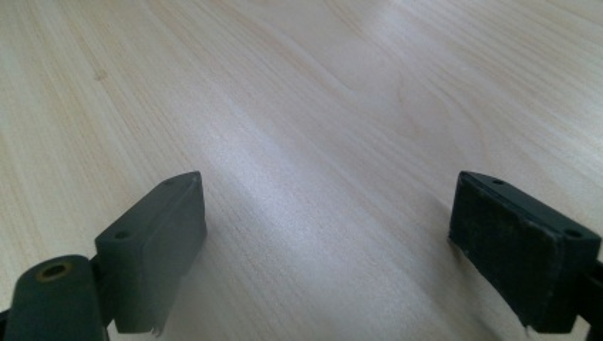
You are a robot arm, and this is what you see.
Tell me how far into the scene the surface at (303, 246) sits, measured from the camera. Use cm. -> 10.1cm
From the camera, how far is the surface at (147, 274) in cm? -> 6.1cm
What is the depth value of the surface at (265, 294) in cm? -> 9.4cm
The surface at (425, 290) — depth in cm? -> 9.4cm
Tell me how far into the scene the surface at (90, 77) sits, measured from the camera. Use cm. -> 13.8cm
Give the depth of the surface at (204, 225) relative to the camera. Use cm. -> 10.2cm
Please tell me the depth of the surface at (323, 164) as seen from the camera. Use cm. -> 11.5cm
